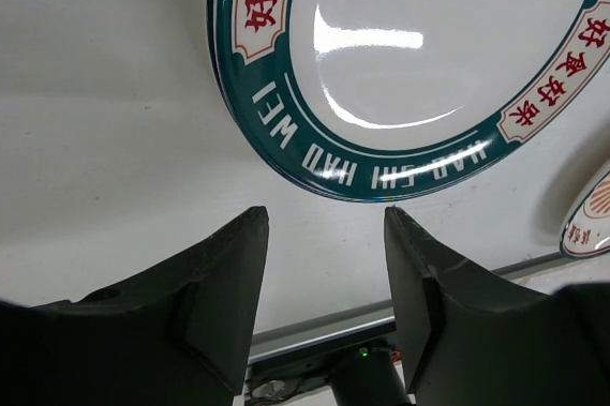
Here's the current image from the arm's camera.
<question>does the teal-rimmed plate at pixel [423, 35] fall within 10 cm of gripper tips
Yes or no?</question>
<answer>yes</answer>
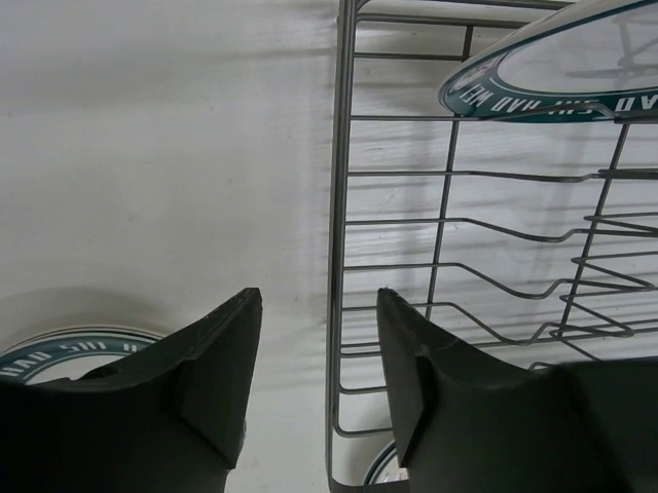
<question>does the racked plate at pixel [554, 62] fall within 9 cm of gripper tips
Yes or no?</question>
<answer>no</answer>
